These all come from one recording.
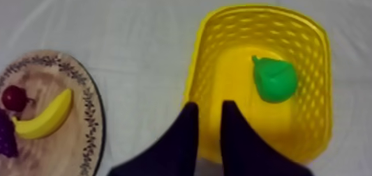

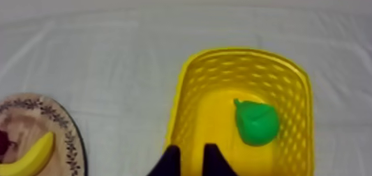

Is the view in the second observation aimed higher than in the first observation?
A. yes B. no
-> A.
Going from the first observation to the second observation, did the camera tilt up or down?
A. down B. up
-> B.
